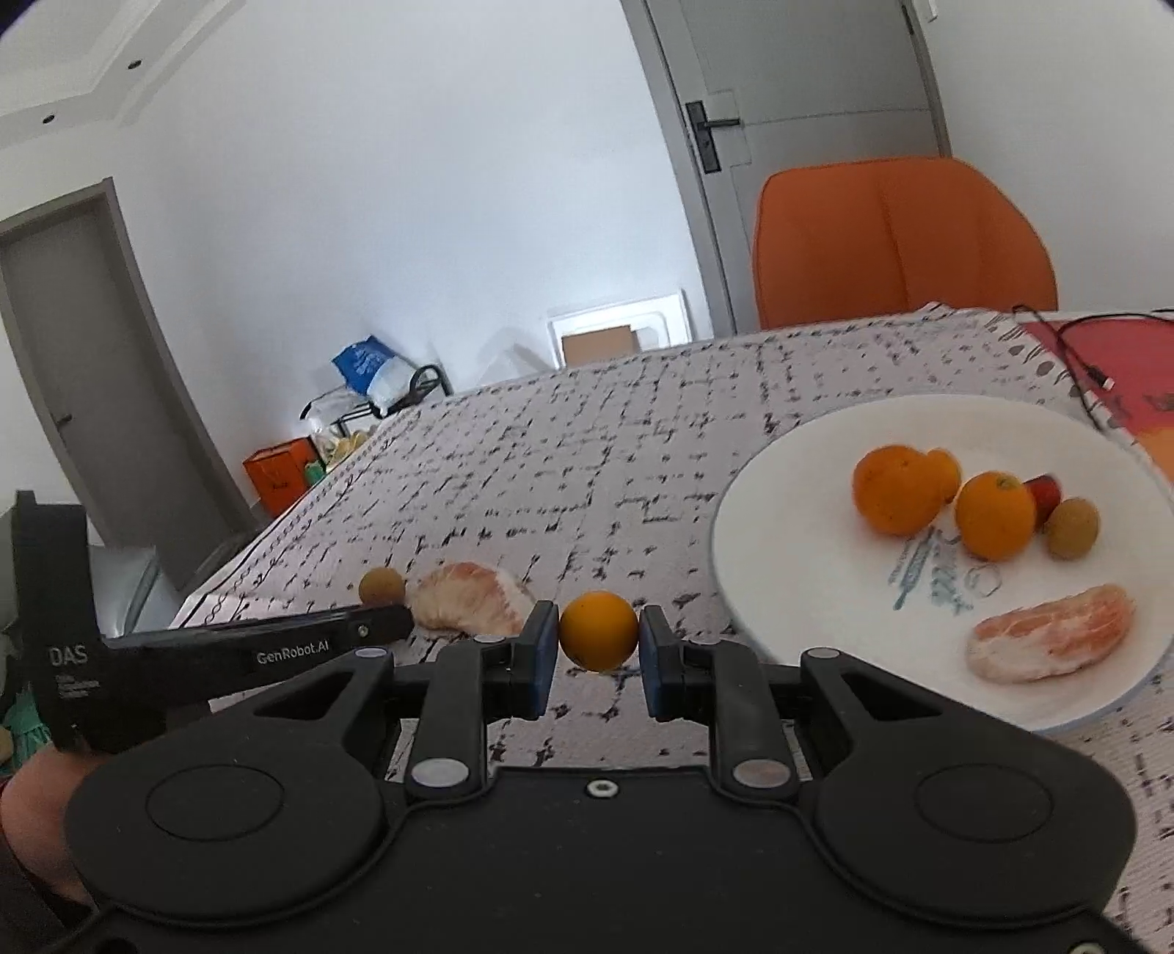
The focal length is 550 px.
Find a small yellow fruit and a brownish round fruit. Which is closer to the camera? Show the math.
Small yellow fruit: at (596, 627), depth ≈ 12.4 cm
Brownish round fruit: at (381, 588), depth ≈ 28.6 cm
Comparison: 12.4 < 28.6
Closer to the camera: small yellow fruit
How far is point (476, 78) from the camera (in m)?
1.368
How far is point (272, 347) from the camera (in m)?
2.054
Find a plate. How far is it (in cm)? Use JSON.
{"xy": [805, 574], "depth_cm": 21.6}
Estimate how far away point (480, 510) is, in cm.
35.0
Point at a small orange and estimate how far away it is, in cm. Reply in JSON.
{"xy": [996, 508], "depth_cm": 17.8}
